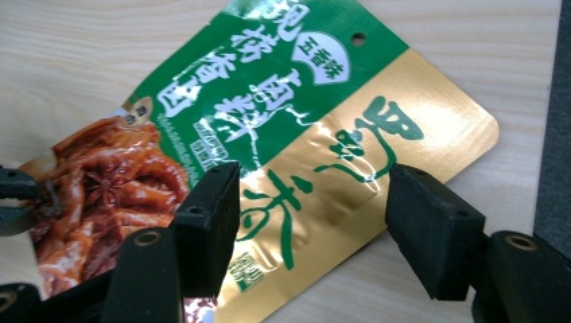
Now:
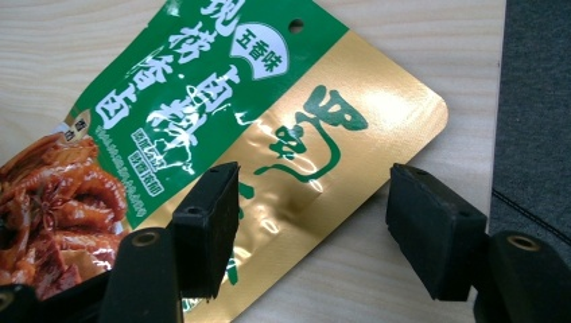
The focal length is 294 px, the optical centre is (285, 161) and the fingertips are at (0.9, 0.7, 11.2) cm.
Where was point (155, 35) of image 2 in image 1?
[217, 33]
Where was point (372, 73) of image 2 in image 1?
[429, 89]
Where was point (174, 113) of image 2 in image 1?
[235, 108]
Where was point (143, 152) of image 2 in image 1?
[205, 142]
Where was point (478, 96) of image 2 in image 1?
[527, 115]
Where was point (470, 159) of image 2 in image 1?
[517, 172]
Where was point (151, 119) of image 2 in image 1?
[213, 111]
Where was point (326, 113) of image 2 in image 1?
[384, 122]
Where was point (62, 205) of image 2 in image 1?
[123, 184]
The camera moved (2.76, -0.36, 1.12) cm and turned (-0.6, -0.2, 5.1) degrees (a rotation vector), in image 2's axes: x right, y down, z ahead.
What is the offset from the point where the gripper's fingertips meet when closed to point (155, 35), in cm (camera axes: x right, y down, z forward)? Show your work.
Same point in image 1: (217, 33)
Lens distortion: small
Without the rotation = (217, 33) rotated by (0.6, 0.2, -5.1) degrees = (206, 36)
Shift in x = 206 - 155 = 51 px
Pixels from centre = 206 - 285 = -79 px
Depth = (focal length * move right - pixels from centre * move ahead) / shift = (294 * 2.76 - (-79) * 1.12) / 51 = (811.44 - (-88.48)) / 51 = 899.92 / 51 = 17.6 cm
Right of the camera = (x - centre x) * depth / focal length = (155 - 285) * 17.6 / 294 = -7.8 cm
Down from the camera = (y - centre y) * depth / focal length = (35 - 161) * 17.6 / 294 = -7.5 cm
Offset = (right, down, depth) - fingertips = (-7.8, -7.5, 17.6) - (0.9, 0.7, 11.2) = (-8.7, -8.2, 6.4) cm
Between the fingers? no
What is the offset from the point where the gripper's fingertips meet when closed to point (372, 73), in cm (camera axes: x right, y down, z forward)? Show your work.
Same point in image 1: (429, 89)
Lens distortion: small
Without the rotation = (429, 89) rotated by (0.6, 0.2, -5.1) degrees = (424, 73)
Shift in x = 424 - 372 = 52 px
Pixels from centre = 424 - 285 = 139 px
Depth = (focal length * move right - pixels from centre * move ahead) / shift = (294 * 2.76 - 139 * 1.12) / 52 = (811.44 - 155.68) / 52 = 655.76 / 52 = 12.6 cm
Right of the camera = (x - centre x) * depth / focal length = (372 - 285) * 12.6 / 294 = 3.7 cm
Down from the camera = (y - centre y) * depth / focal length = (73 - 161) * 12.6 / 294 = -3.8 cm
Offset = (right, down, depth) - fingertips = (3.7, -3.8, 12.6) - (0.9, 0.7, 11.2) = (2.8, -4.5, 1.4) cm
Between the fingers? no
